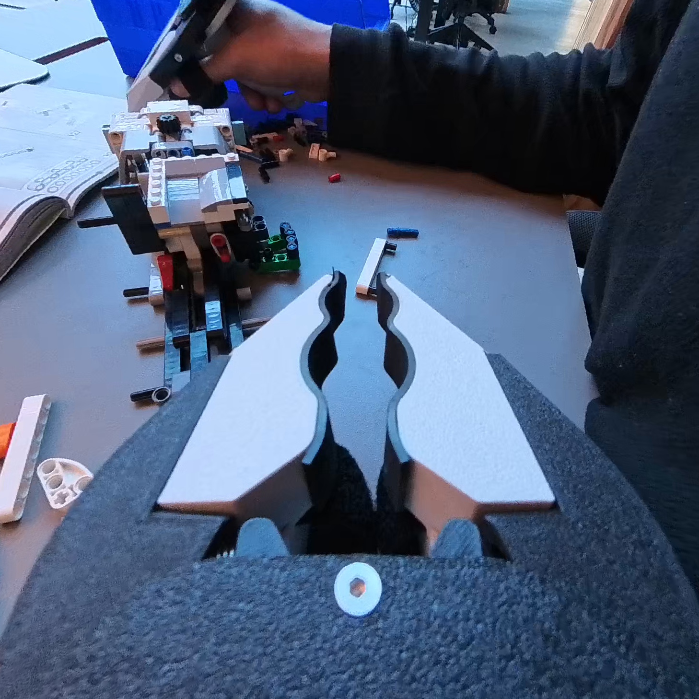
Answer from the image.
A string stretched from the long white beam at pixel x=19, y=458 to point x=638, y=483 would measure 26.6 cm.
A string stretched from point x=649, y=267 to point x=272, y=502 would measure 21.1 cm.
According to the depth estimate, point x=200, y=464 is 7.3 cm from the camera.
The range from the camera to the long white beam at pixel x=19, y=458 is 17.0 cm.
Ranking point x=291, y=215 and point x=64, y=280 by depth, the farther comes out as point x=291, y=215.
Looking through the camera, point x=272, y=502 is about 6.9 cm away.
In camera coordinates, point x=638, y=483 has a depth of 17.3 cm.
